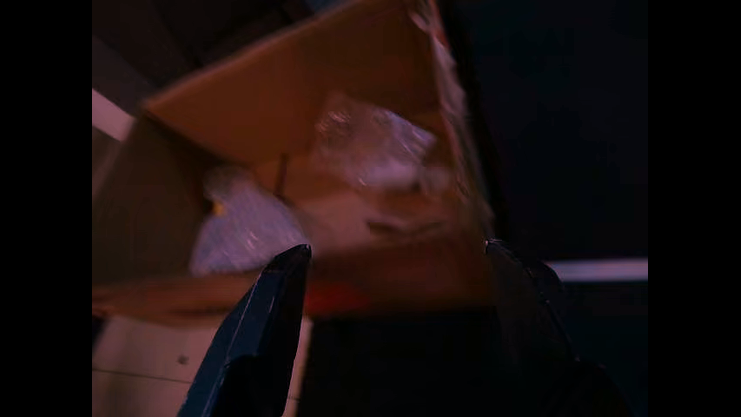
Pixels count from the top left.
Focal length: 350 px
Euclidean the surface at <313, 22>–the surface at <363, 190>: 166 mm.
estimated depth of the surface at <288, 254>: 99 mm.
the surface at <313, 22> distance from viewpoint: 332 mm.
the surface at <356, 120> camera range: 341 mm.
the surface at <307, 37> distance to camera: 339 mm.
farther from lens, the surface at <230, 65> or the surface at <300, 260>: The surface at <230, 65>.
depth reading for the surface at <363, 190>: 313 mm.
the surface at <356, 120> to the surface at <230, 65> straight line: 153 mm.
